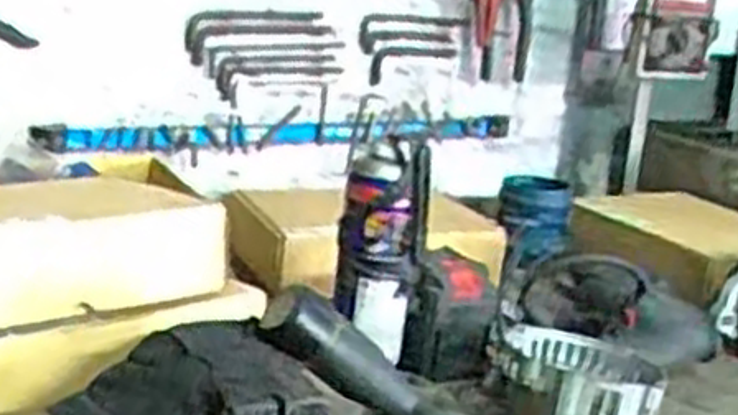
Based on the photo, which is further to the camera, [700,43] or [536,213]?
[700,43]

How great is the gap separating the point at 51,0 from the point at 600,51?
0.85 m

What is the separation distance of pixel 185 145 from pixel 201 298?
45.4cm

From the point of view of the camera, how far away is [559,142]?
1.69 metres

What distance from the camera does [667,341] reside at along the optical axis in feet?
3.62

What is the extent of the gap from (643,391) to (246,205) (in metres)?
0.54

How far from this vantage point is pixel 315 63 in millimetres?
1465

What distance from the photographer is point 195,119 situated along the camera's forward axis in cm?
139.3

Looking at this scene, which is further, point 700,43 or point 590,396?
point 700,43

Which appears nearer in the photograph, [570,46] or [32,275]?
[32,275]

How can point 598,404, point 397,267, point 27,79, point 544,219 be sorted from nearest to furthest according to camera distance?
point 598,404 < point 397,267 < point 27,79 < point 544,219

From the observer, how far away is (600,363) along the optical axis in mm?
1020

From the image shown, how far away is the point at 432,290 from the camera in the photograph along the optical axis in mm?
1048

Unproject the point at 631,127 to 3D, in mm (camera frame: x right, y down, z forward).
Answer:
(401, -122, 1726)

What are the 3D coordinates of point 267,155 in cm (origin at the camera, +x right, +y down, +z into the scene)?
(-12.9, -6.6, 143.4)

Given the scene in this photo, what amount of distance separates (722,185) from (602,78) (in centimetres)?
25.2

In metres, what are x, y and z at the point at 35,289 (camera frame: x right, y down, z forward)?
(-0.290, 0.071, 0.984)

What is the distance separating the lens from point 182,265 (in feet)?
3.16

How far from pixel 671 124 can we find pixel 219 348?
106.7 cm

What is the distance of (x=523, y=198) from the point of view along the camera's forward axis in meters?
1.43

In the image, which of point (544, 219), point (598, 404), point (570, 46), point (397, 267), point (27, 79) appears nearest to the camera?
point (598, 404)

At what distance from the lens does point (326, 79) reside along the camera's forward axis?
147.9 cm

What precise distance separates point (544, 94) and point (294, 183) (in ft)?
1.37
